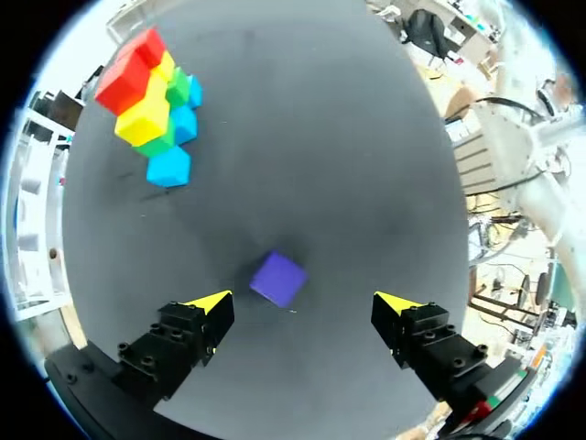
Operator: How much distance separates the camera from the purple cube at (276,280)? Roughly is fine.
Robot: ~13 centimetres
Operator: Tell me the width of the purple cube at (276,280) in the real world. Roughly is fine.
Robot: ~3 centimetres
